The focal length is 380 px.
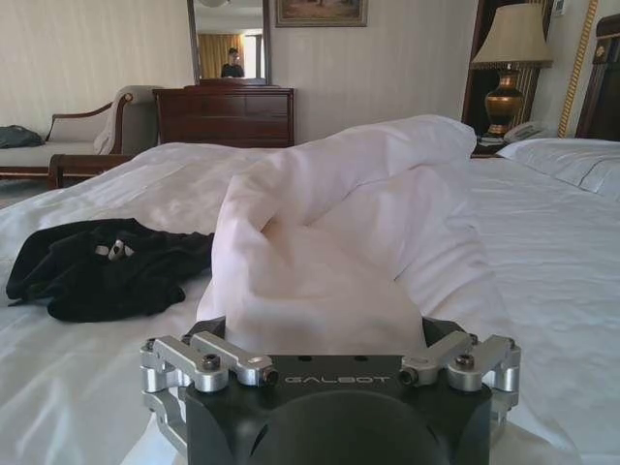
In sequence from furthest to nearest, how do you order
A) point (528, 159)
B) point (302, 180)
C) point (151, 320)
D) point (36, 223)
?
1. point (528, 159)
2. point (36, 223)
3. point (151, 320)
4. point (302, 180)

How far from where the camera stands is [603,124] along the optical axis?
1737mm

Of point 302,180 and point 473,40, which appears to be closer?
point 302,180

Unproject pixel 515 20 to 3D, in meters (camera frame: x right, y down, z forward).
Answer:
(1.168, -1.192, 2.080)

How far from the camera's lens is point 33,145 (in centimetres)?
332.5

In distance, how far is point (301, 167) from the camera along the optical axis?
374 mm

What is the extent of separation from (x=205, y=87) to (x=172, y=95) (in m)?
0.275

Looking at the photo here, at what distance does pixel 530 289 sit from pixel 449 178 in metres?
0.247

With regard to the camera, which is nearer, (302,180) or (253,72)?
(302,180)

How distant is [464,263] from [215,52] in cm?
349.8

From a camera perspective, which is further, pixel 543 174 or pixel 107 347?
pixel 543 174

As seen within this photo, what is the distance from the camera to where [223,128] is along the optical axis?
10.454ft

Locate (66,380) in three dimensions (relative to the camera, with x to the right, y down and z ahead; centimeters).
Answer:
(-24.3, 14.7, 38.3)

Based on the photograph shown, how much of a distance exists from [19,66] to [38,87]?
0.726 feet

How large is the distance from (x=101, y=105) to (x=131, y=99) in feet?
3.156

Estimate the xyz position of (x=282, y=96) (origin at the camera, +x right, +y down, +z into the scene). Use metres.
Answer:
(-0.184, -1.138, 3.088)

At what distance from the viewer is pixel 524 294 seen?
2.070 feet

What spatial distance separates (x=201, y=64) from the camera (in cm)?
341.1

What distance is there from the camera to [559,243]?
84.2 cm

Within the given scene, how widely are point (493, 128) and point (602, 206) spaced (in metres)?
1.418

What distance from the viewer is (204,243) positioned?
66.9 centimetres

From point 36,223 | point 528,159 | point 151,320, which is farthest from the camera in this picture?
point 528,159

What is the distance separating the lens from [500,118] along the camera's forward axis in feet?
7.544
